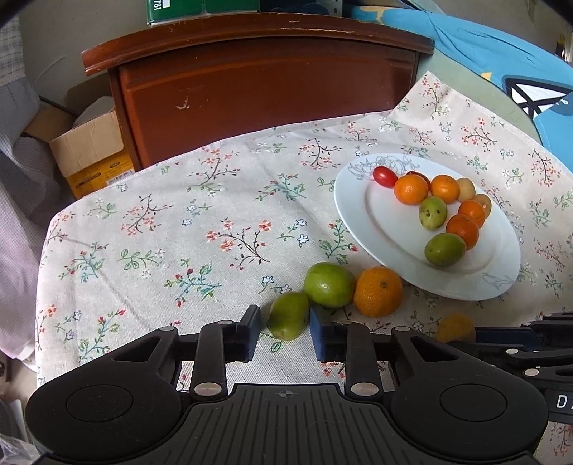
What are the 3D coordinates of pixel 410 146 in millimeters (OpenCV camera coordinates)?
(169, -138, 322)

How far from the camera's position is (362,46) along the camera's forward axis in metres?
0.281

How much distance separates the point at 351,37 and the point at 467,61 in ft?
0.653

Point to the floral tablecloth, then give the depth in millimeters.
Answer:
(179, 233), 221 millimeters

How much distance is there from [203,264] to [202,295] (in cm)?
2.8

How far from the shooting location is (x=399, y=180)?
235 millimetres

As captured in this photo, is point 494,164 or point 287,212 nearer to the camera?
point 287,212

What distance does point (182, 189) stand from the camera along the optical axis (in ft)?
0.845

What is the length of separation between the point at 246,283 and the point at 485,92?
1.394ft

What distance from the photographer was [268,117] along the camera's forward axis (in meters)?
0.314

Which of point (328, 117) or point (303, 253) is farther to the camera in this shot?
point (328, 117)

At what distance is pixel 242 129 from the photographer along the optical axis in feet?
1.019

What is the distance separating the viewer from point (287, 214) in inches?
9.14

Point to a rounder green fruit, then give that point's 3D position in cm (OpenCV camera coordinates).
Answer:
(329, 284), at (2.6, 2.3, 16.1)

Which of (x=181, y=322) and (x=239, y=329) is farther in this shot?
(x=181, y=322)

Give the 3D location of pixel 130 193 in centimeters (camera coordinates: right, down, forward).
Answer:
(-17.2, -5.9, 25.3)

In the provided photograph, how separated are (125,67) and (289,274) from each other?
0.260 m

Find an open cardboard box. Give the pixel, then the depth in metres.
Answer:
[90,150], 0.314 metres

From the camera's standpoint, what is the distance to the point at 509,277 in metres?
0.172

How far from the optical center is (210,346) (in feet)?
0.273

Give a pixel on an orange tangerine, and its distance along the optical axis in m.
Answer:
[378,291], 0.158 m

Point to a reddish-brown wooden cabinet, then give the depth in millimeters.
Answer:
[265, 89], 282 millimeters

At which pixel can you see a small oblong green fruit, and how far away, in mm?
(289, 315), 153 mm
